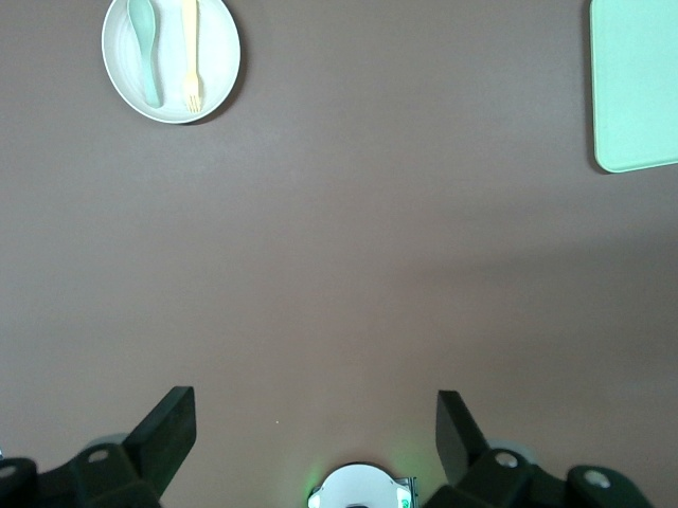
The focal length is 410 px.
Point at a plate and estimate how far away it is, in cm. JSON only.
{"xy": [217, 32], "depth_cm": 59.2}
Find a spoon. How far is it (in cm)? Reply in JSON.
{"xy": [144, 18], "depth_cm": 58.7}
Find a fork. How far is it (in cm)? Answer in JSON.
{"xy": [189, 31], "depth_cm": 59.1}
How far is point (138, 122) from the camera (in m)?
0.623
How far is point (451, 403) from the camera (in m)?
0.137
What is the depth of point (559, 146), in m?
0.614
